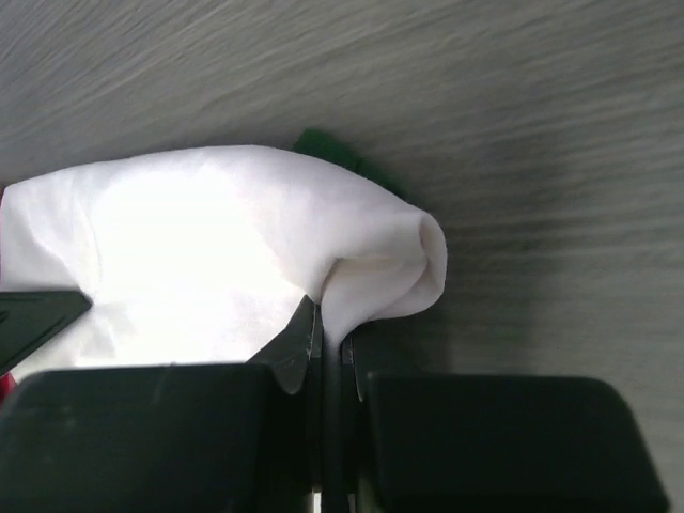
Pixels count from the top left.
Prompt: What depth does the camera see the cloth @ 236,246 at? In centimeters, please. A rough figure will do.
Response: 17 cm

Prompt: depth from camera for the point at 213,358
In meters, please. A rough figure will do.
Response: 0.19 m

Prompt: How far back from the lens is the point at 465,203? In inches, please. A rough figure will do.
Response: 5 in

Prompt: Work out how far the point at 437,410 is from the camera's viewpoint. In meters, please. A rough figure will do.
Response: 0.03 m

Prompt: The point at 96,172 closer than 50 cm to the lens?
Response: yes

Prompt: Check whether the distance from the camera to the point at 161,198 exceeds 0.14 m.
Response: yes

